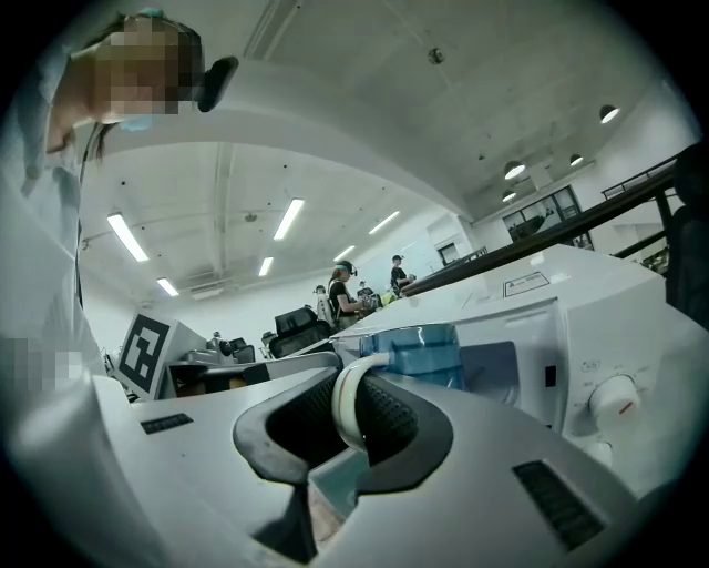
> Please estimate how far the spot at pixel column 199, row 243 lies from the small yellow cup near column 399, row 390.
Not in this picture
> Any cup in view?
Yep
